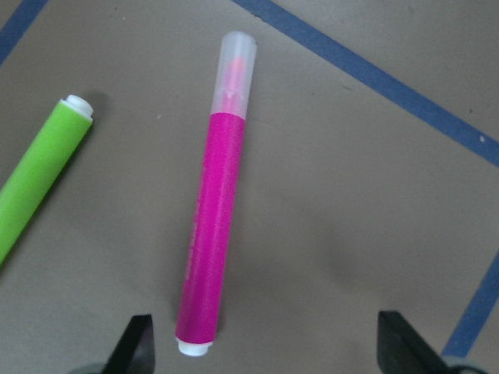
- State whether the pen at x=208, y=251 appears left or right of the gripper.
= left
